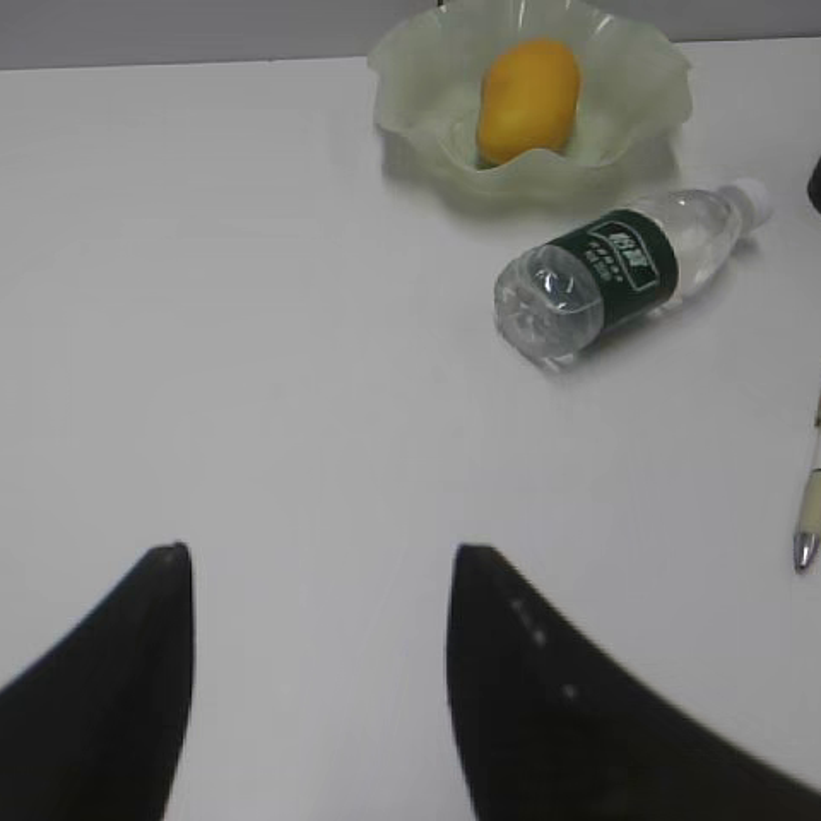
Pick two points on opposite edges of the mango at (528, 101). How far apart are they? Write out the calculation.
Actual size ≈ 5.9 cm
Edge pixels: (483, 96), (574, 107)
Apparent size = √((574 - 483)² + (107 - 96)²) = 92 px
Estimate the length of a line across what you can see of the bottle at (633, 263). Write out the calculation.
Actual size ≈ 5.5 cm
Edge pixels: (610, 212), (655, 308)
Apparent size = √((655 - 610)² + (308 - 212)²) = 106 px
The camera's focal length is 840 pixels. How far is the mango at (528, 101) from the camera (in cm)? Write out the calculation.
Distance from the camera = focal length · actual size / apparent size = 840 · 5.9 / 92 = 53.9 cm
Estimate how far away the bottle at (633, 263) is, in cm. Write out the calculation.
Distance from the camera = focal length · actual size / apparent size = 840 · 5.5 / 106 = 43.6 cm
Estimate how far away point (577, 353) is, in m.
0.458
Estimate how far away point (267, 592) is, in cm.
37.1
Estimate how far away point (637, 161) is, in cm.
57.2
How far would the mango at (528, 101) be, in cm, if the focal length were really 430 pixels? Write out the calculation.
Distance from the camera = focal length · actual size / apparent size = 430 · 5.9 / 92 = 27.6 cm
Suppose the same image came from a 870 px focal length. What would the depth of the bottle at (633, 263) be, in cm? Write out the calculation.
Distance from the camera = focal length · actual size / apparent size = 870 · 5.5 / 106 = 45.1 cm
